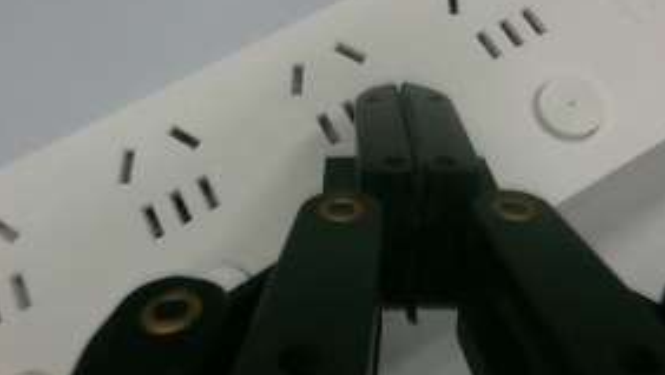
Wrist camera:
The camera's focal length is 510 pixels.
From this vantage point, how far off is the power strip at pixel x=251, y=133?
Answer: about 4.6 inches
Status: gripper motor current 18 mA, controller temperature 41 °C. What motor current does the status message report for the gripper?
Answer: The gripper motor current is reported as 18 mA.
In terms of distance from the camera, does point x=208, y=220 exceed point x=22, y=57? Return a boolean.
Answer: false
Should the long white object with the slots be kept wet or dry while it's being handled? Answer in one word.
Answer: Dry
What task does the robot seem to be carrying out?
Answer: It seems to be reaching toward or working on a white power strip with its gripper.
Does point x=614, y=192 appear closer to the camera than point x=123, y=36 in this picture? Return a boolean.
Answer: true
How far does the power strip at pixel x=251, y=133 sit from point x=614, y=192?
Answer: about 3.9 inches
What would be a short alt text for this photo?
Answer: Black gripper over a white power strip
